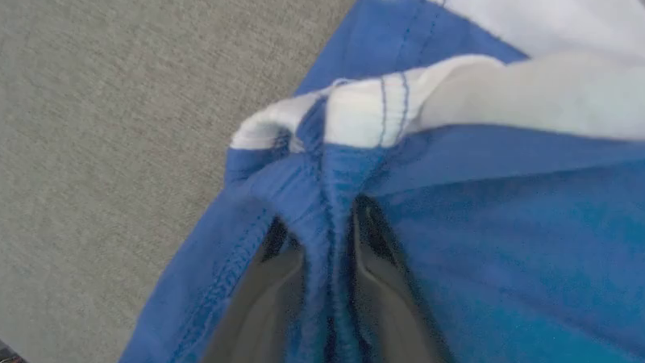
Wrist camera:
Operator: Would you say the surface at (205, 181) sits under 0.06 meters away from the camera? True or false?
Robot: false
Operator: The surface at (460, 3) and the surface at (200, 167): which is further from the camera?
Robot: the surface at (200, 167)
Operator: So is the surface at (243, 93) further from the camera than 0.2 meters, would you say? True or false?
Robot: false
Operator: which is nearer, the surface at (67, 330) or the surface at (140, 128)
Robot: the surface at (140, 128)
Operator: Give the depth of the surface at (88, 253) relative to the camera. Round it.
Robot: 0.14 meters
